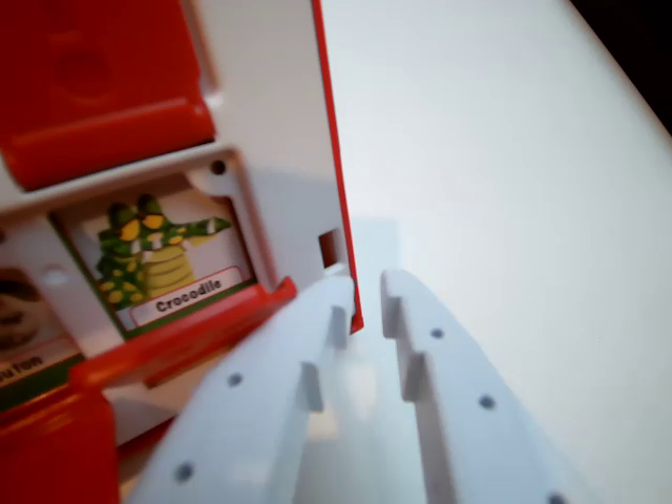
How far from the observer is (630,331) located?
0.394 feet

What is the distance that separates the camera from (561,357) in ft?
0.36

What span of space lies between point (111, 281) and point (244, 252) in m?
0.02

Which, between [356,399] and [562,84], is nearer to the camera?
[356,399]

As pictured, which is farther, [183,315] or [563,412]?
[563,412]

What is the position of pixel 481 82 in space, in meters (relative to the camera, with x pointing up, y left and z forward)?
(0.060, -0.053, 0.137)

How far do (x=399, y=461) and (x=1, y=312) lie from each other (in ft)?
0.28

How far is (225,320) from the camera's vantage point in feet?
0.22

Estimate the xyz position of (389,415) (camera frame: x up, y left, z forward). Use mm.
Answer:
(-44, -12, 92)

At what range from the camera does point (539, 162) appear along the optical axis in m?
0.13

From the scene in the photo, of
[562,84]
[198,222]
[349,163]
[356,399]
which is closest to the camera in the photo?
[198,222]

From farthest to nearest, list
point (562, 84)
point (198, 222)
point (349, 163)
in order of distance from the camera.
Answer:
point (562, 84), point (349, 163), point (198, 222)

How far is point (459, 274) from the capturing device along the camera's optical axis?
0.11 metres

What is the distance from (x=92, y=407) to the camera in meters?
0.06

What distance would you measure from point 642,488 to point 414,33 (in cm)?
16.5

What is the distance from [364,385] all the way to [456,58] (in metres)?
0.12

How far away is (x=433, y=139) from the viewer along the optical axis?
12.3 cm

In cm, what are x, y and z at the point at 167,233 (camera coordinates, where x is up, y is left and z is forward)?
(0.1, 3.0, 6.3)

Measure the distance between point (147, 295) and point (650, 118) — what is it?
8.15 inches

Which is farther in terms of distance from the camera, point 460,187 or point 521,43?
point 521,43

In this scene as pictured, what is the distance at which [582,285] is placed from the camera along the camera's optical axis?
12.1cm

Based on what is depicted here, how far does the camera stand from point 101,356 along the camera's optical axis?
61 millimetres

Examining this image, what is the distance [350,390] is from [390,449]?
1.7cm
